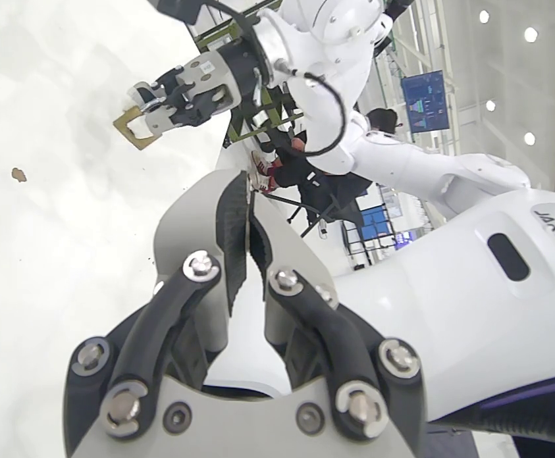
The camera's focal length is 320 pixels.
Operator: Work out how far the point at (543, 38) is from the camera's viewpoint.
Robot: roughly 3.739 m
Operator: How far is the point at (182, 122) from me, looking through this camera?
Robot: roughly 0.310 m
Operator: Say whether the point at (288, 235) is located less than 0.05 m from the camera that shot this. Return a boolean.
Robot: false
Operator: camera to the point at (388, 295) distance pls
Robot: roughly 0.432 m
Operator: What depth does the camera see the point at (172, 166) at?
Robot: roughly 0.487 m
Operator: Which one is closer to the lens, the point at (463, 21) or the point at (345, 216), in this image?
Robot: the point at (345, 216)
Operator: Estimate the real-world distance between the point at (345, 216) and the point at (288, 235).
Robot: roughly 2.655 m
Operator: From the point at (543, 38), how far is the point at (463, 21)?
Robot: roughly 1.274 m
